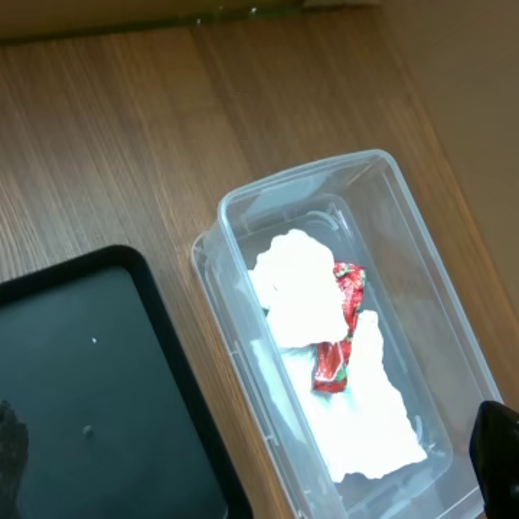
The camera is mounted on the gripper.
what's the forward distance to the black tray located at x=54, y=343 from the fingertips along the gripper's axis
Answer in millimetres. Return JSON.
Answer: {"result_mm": 252}
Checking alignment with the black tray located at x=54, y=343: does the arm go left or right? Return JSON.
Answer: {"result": "left"}
